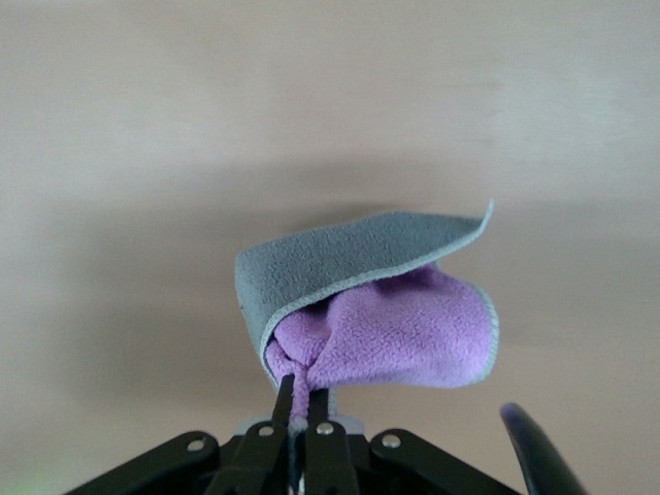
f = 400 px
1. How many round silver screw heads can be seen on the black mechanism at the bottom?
Four round silver screw heads can be seen.
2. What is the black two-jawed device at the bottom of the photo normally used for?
It is normally used for gripping and holding objects.
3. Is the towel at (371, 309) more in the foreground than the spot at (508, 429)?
no
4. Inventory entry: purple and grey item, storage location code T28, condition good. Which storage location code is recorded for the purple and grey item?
The recorded storage location code is T28.
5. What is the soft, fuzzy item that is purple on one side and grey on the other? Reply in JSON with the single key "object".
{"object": "cloth"}
